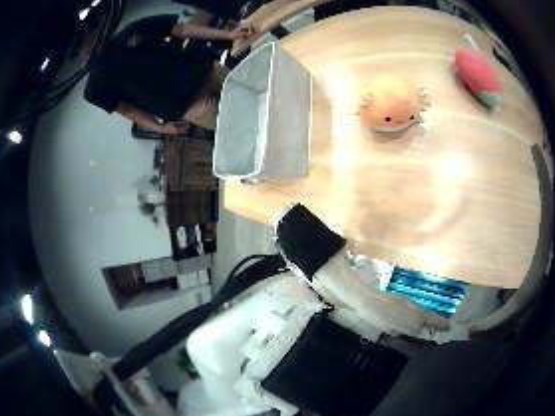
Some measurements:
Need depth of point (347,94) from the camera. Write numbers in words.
twenty-nine centimetres

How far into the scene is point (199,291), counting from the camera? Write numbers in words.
two hundred ninety-seven centimetres

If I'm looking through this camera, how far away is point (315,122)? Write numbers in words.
thirty-six centimetres

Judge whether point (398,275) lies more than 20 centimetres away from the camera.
yes

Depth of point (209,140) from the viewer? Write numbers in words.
two hundred twenty-nine centimetres

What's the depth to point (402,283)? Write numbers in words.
twenty-nine centimetres

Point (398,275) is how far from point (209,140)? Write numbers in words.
two hundred eighty-one centimetres

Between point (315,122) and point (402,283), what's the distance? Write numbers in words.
forty-nine centimetres

